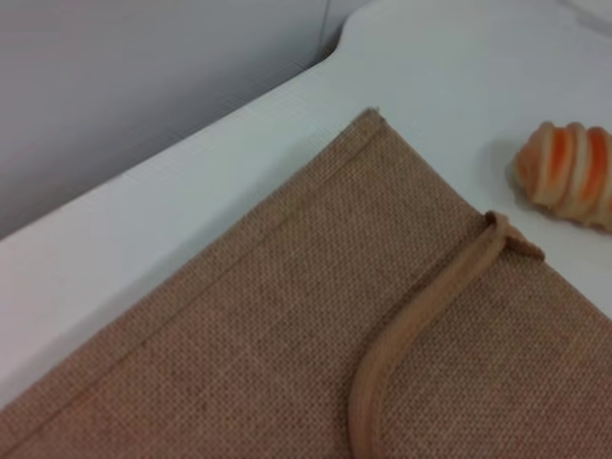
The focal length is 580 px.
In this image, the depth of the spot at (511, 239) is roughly 0.29 m.
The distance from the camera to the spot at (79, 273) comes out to 0.27 m.
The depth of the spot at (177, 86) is 0.33 m.
